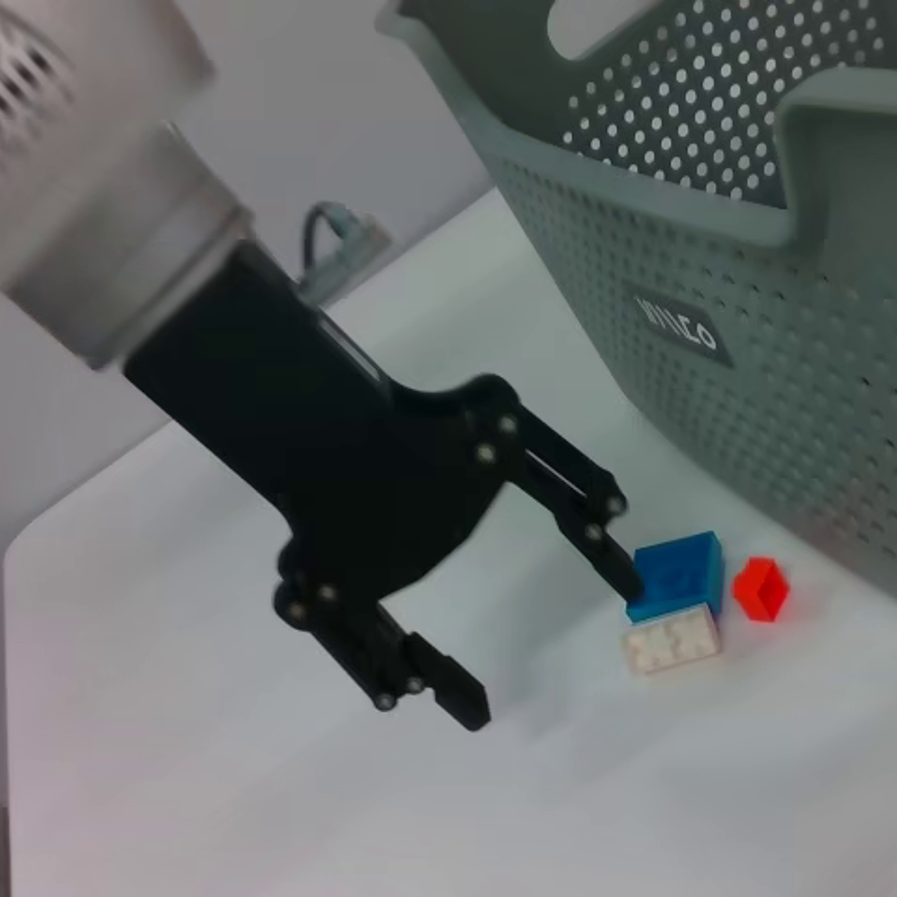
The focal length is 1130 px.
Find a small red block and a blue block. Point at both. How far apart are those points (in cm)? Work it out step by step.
Small red block: at (761, 587), depth ≈ 37.1 cm
Blue block: at (681, 570), depth ≈ 40.1 cm
Offset in the image plane ≈ 2.3 cm
Depth offset = 40.1 − 37.1 = 3.0 cm
Distance = √(offset in the image plane² + depth offset²) = √(2.3² + 3.0²) = 3.8 cm
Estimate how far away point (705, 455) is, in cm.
41.4
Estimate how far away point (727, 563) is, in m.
0.408
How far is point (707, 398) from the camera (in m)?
0.364
